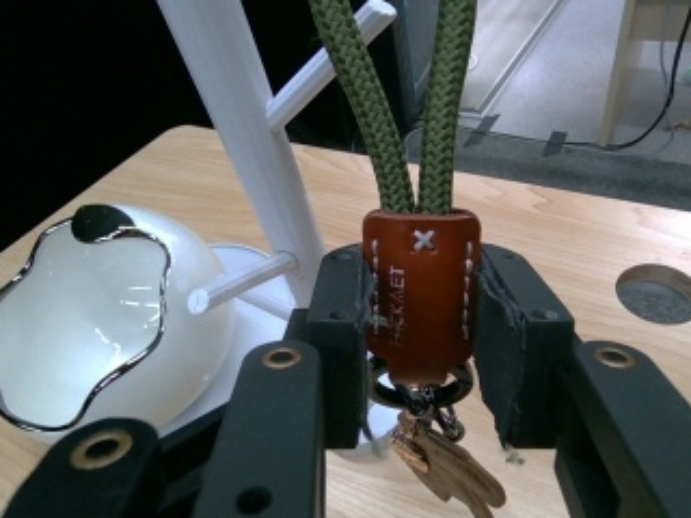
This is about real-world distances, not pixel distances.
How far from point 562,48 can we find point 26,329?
2074 millimetres

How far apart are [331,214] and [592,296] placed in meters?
0.215

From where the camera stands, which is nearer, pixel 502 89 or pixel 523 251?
pixel 523 251

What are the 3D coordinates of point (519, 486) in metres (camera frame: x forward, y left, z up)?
(0.227, -0.087, -0.113)

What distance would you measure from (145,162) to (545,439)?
0.548 metres

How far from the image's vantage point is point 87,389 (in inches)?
11.88

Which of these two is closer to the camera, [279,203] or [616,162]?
[279,203]

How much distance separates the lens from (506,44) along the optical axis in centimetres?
195.6

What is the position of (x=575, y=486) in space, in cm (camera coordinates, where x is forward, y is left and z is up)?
(6.6, -3.4, -3.4)

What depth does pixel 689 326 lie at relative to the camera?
10.27 inches

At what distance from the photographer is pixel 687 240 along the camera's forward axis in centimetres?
30.3

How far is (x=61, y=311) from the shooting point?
1.018ft

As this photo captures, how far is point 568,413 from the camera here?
2.74 inches

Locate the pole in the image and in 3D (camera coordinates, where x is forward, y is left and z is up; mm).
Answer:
[238,119], at (141, 31, 41)

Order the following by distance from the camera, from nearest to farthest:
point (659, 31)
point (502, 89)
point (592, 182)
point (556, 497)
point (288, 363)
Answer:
point (288, 363), point (556, 497), point (659, 31), point (592, 182), point (502, 89)

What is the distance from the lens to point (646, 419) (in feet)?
0.179

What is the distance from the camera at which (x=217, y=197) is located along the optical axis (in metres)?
0.463

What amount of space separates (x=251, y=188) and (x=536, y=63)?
1.958 metres
